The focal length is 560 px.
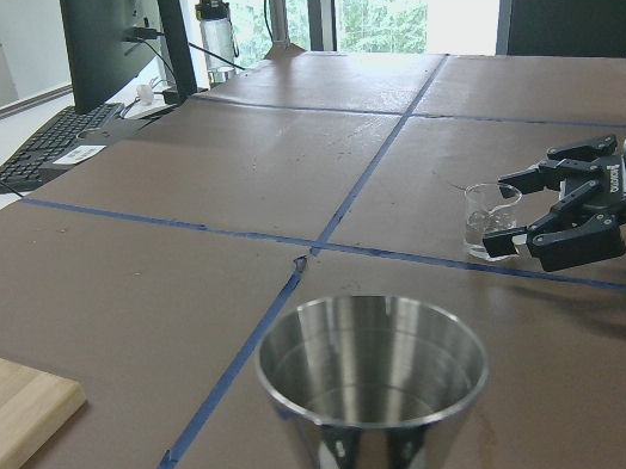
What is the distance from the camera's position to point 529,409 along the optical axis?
360 mm

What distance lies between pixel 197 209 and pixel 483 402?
393mm

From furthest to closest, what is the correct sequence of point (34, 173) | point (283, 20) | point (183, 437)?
point (283, 20) > point (34, 173) > point (183, 437)

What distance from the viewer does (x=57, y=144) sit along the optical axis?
108.8 centimetres

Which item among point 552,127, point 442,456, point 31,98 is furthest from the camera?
point 31,98

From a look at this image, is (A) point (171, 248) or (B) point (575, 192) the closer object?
(B) point (575, 192)

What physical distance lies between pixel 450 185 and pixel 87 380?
1.428ft

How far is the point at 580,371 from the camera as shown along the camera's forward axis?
38.5 cm

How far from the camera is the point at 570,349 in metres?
0.41

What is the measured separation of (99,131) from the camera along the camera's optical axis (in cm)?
100.7

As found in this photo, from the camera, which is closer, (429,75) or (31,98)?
(429,75)

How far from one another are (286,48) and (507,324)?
99.0cm

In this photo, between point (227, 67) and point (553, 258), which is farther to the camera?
point (227, 67)

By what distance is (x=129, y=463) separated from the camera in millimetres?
348

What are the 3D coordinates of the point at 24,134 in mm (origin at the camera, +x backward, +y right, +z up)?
(-1213, -624, 217)

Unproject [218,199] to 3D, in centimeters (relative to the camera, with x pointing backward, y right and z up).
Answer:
(-65.8, -11.2, 4.1)

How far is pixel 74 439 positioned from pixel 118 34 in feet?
2.55

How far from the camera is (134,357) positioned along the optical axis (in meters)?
0.43

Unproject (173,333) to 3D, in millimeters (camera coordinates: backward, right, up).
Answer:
(-453, -113, -80)

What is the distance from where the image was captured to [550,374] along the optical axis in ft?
1.26

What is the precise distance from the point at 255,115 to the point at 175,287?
0.48m

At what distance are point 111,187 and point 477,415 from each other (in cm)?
53.2

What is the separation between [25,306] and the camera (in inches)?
19.65
